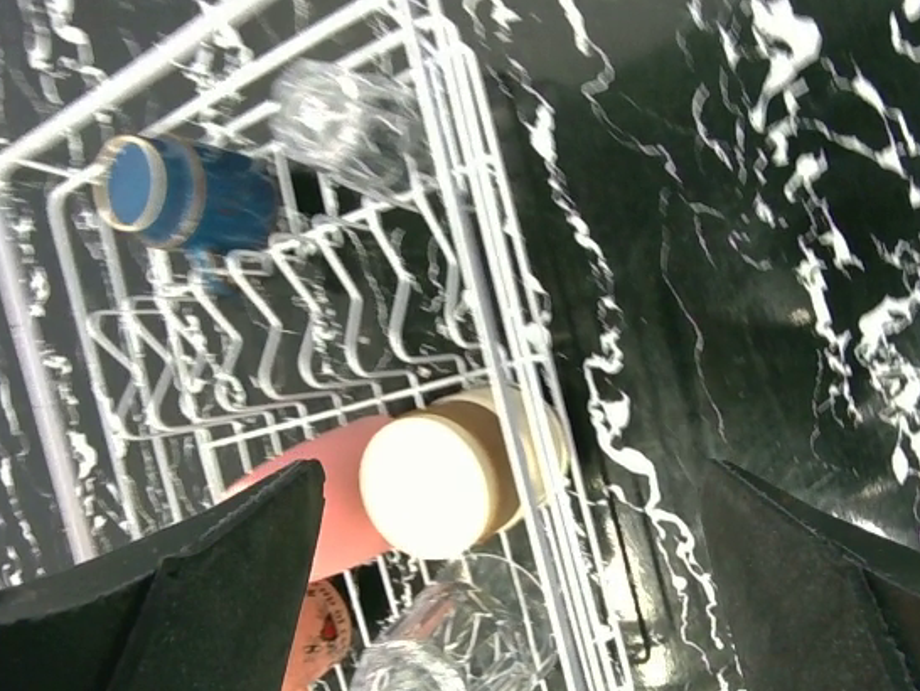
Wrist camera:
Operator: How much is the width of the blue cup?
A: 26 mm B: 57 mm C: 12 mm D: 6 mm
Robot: B
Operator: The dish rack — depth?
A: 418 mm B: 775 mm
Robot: A
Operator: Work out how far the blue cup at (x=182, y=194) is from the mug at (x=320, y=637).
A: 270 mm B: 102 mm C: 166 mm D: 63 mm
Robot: A
